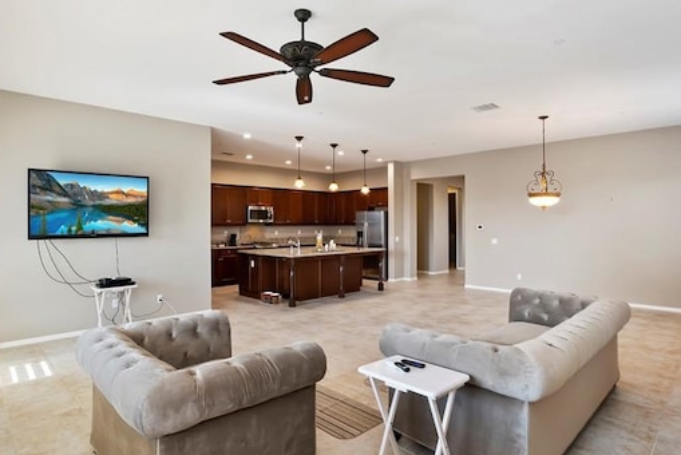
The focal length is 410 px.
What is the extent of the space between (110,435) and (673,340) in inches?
234

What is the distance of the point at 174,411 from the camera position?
1594 millimetres

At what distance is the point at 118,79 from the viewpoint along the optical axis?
411 cm

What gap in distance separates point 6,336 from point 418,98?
544 centimetres

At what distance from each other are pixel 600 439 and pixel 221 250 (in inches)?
312

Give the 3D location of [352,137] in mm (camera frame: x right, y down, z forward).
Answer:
(201, -1588, 7193)

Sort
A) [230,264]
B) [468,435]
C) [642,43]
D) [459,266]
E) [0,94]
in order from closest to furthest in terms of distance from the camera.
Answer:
[468,435], [642,43], [0,94], [230,264], [459,266]

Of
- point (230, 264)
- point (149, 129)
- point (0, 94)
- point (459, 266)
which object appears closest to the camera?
point (0, 94)

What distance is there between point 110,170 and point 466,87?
449cm

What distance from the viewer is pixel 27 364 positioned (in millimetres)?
3936

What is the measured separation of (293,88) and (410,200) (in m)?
6.14

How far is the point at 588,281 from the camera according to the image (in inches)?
291

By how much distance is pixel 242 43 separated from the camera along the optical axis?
8.16 ft

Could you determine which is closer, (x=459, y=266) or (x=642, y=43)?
(x=642, y=43)

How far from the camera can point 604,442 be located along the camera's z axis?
2.75m

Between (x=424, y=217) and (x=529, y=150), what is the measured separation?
12.9ft

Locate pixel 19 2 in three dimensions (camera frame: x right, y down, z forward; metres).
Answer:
(-2.17, -1.52, 2.66)

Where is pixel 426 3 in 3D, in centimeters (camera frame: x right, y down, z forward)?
(58, -153, 280)

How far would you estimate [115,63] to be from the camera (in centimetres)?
371

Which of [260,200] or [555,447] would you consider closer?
[555,447]

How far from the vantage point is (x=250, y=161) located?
998cm

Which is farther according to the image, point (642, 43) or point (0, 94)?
point (0, 94)

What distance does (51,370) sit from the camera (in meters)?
3.82
